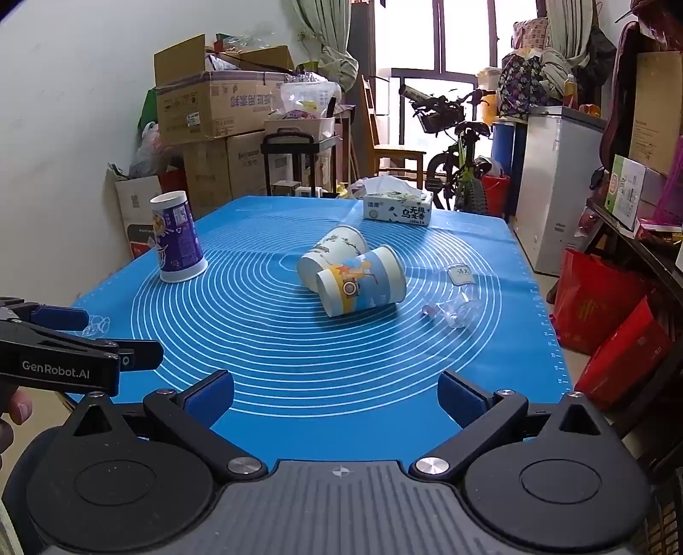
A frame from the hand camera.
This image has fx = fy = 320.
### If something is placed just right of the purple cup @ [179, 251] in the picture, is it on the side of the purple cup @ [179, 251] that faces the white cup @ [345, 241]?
yes

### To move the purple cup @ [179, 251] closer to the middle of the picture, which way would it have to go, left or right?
right

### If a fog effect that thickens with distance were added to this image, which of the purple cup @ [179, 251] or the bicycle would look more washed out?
the bicycle

